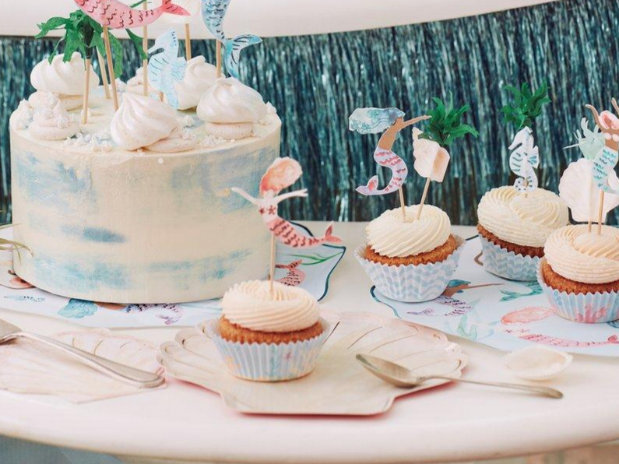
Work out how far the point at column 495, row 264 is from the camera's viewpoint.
116.8 cm
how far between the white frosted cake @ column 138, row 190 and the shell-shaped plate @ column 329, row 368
18.3 cm
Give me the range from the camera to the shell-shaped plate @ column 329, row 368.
101.0 cm
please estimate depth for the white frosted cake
109.7 cm
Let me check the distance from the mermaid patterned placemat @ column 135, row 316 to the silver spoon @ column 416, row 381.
21.5 cm
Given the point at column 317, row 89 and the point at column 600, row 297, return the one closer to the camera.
the point at column 600, row 297
